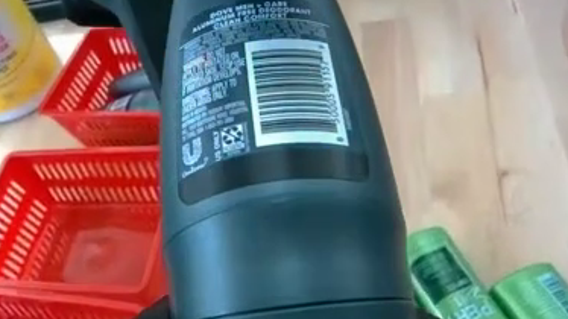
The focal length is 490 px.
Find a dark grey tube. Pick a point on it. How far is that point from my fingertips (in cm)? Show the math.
Where the fingertips would meet: pixel (285, 318), depth ~ 11.0 cm
Dark grey tube: pixel (272, 183), depth ~ 7.4 cm
Ahead = object depth - fingertip depth = 7.4 - 11.0 = -3.6 cm
Right of the fingertips ~ -0.5 cm
Down from the fingertips ~ -2.6 cm
Total distance = sqrt(ahead**2 + right**2 + down**2) = sqrt((-3.6)**2 + (-0.5)**2 + (-2.6)**2) = 4.5 cm
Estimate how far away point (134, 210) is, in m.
0.40
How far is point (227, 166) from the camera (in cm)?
7.7
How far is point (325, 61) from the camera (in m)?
0.08
